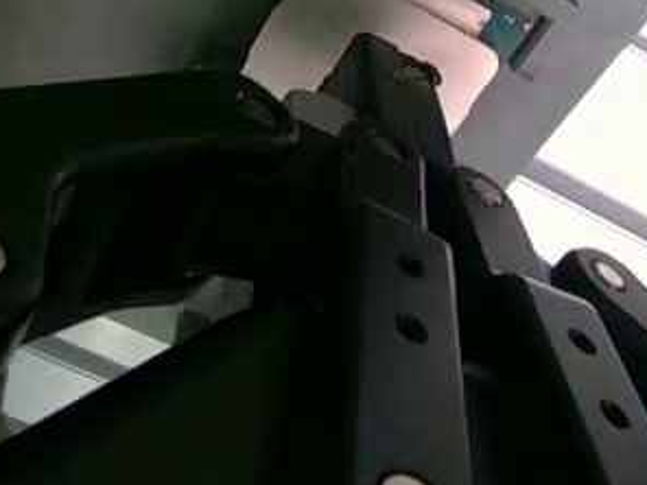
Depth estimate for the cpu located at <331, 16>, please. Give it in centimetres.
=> 15.8 cm.
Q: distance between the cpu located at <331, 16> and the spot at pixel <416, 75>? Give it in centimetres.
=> 2.0 cm or so.
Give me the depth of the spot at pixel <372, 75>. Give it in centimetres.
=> Roughly 14.5 cm.
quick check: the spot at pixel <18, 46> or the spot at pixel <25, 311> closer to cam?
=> The spot at pixel <25, 311> is in front.
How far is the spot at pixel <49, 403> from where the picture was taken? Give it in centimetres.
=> I'd estimate 26.2 cm.
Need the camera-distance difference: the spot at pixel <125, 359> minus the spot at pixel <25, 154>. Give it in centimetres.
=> 16.4 cm more distance.
